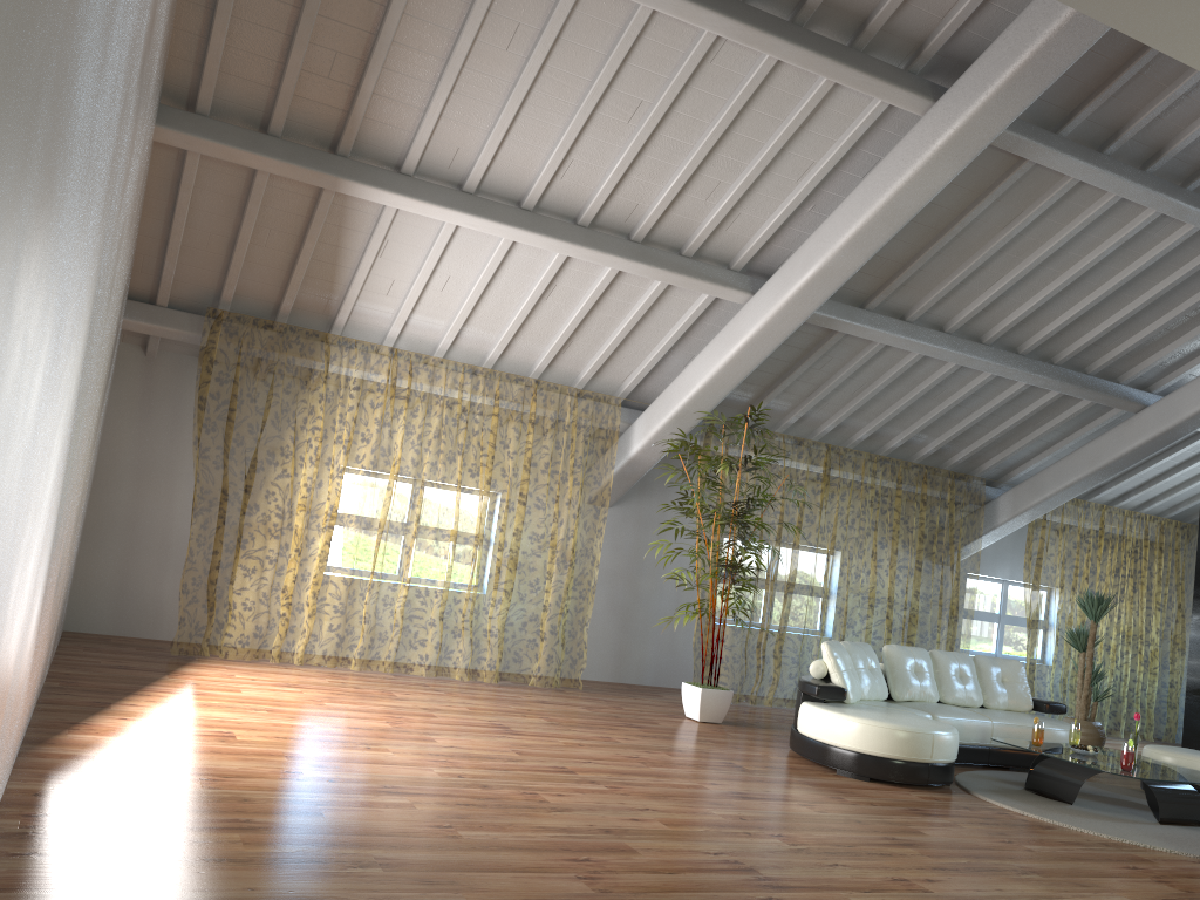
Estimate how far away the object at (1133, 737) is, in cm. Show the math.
Edge pixels: (1137, 712), (1130, 768)
Actual size ~ 36.7 cm
Apparent size = sqrt((1137 - 1130)**2 + (768 - 712)**2) = 56 px
Focal length ~ 1040 px
Depth = focal length * actual size / apparent size = 1040 * 36.7 / 56 = 681.6 cm
